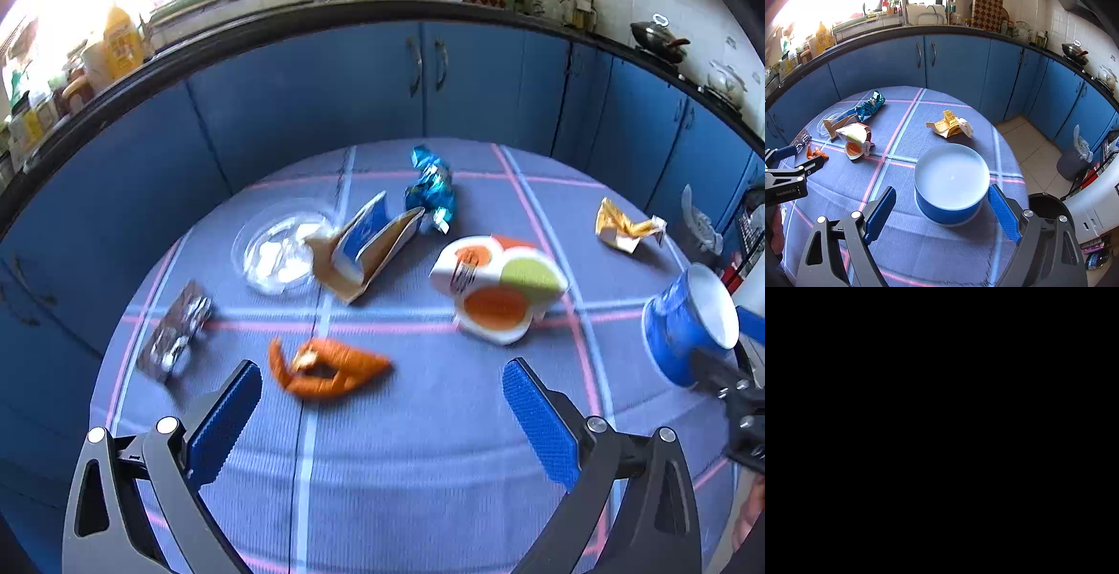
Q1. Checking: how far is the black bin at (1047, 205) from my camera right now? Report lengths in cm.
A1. 22.4 cm

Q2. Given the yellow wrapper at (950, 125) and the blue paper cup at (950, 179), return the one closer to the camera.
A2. the blue paper cup

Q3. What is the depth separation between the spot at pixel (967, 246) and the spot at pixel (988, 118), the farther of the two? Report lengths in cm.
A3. 89.5 cm

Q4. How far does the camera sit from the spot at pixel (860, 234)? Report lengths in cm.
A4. 5.4 cm

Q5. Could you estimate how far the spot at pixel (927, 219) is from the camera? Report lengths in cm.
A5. 14.0 cm

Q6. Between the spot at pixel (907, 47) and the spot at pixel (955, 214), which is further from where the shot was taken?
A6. the spot at pixel (907, 47)

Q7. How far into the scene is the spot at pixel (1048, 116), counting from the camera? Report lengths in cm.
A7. 96.9 cm

